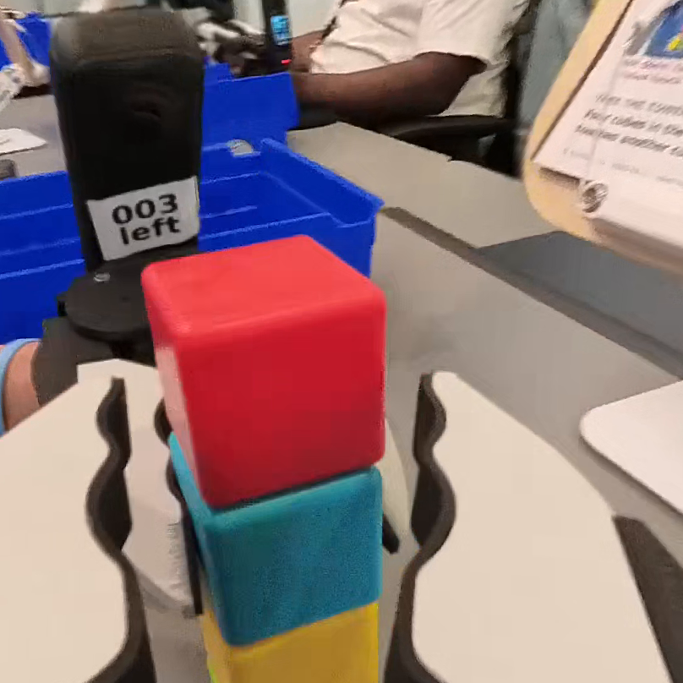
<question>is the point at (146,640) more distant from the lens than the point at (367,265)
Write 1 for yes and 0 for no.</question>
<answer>0</answer>
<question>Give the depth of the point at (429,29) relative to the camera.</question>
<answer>Roughly 1312 mm</answer>
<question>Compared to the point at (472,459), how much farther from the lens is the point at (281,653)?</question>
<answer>Roughly 58 mm</answer>
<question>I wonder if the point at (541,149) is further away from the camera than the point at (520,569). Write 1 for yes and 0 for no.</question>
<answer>1</answer>
